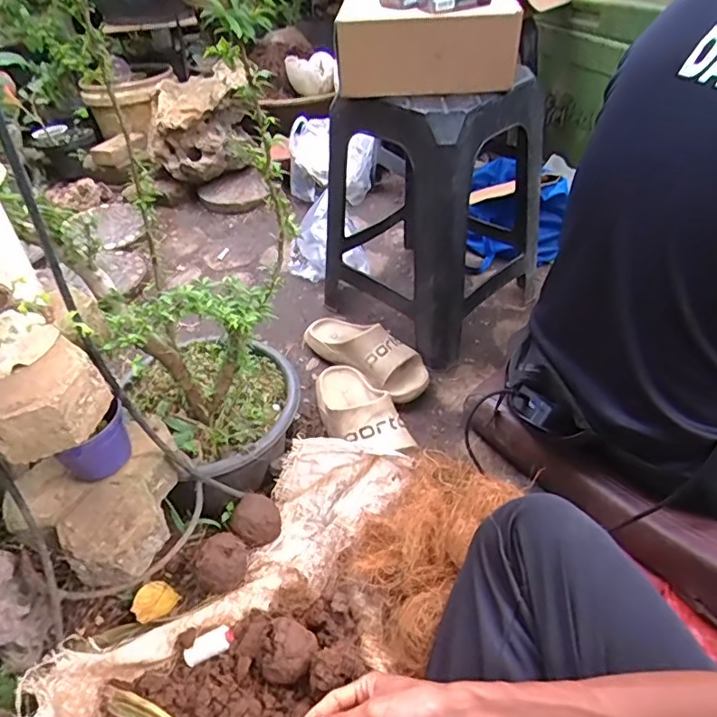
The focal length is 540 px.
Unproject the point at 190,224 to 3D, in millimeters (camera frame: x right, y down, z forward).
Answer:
(-502, -399, 1616)

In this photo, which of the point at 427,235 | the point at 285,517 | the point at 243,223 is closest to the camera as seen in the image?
the point at 285,517

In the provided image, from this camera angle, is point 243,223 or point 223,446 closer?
point 223,446

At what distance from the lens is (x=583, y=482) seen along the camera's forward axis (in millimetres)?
743

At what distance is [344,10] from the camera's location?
91.3 centimetres

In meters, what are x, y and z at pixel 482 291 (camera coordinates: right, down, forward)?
(0.238, -0.128, 1.041)

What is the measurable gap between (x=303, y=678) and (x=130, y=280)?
1.04 metres

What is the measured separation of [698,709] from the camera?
0.39m

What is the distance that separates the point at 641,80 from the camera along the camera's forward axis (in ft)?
1.85

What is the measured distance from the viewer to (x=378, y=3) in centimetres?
86.6

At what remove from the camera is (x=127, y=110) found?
189.2cm

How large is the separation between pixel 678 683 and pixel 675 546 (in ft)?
0.96

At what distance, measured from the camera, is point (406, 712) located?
1.516 ft

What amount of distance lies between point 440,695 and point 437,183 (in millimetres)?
687

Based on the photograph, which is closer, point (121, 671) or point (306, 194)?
point (121, 671)

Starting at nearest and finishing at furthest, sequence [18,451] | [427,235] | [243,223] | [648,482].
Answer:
[18,451]
[648,482]
[427,235]
[243,223]

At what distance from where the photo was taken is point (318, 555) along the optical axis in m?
0.72

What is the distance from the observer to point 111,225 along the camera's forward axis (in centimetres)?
154.8

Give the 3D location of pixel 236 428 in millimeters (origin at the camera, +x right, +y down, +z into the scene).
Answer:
(-181, 105, 806)

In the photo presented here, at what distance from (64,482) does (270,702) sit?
0.34 metres

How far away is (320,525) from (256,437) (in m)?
0.15

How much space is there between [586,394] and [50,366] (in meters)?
0.61

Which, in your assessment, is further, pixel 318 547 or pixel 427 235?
pixel 427 235
